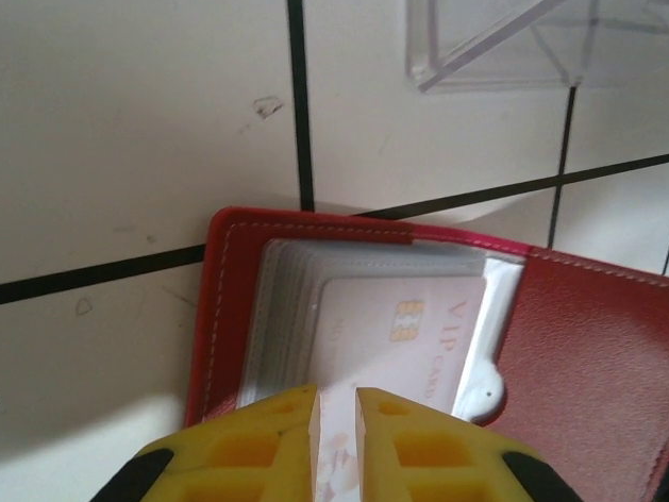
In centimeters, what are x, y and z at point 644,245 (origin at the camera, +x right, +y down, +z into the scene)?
(14.5, -0.3, 19.6)

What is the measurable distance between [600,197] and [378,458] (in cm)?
15.3

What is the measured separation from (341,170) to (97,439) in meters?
0.085

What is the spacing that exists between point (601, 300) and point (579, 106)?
6.7 centimetres

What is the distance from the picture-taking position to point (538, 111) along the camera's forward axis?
0.134m

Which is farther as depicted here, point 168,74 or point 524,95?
point 524,95

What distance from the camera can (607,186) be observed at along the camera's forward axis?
16.6cm

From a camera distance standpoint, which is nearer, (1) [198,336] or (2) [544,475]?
(2) [544,475]

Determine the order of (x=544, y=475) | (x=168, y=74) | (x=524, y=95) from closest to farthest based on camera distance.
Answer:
(x=544, y=475) < (x=168, y=74) < (x=524, y=95)

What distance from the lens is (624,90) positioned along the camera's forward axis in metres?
0.154

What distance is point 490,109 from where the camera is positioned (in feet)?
0.406

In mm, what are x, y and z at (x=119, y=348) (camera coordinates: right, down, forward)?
(-47, 21, 91)

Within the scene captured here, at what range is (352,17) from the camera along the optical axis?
95 mm

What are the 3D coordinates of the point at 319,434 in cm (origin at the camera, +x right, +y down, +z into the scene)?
(-0.3, 4.1, 9.4)

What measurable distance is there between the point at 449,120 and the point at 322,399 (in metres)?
0.082

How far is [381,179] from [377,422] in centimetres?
6.3

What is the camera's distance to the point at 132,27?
0.247 ft

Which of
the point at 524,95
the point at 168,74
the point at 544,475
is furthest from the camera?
the point at 524,95

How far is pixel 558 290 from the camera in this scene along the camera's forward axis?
127mm

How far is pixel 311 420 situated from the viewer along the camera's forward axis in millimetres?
74

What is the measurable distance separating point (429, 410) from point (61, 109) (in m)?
0.086

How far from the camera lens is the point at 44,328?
0.082 meters
